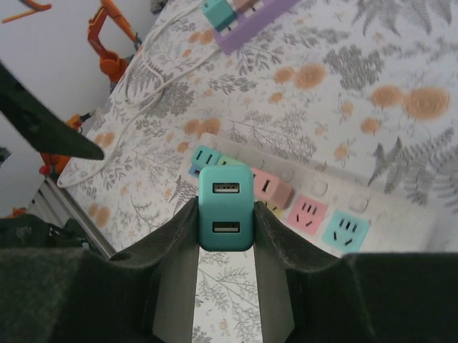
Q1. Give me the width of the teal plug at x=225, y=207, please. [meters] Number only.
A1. 0.025

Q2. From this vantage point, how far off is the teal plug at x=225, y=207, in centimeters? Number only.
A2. 12.7

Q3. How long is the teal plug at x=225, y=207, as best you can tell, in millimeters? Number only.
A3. 39

